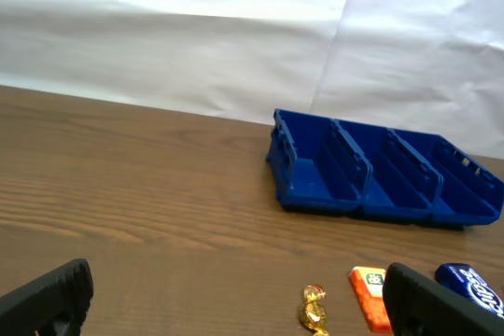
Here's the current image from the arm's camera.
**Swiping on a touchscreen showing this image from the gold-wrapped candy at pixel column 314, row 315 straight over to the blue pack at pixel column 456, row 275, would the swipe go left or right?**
right

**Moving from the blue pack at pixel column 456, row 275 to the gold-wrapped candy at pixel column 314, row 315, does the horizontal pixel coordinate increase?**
no

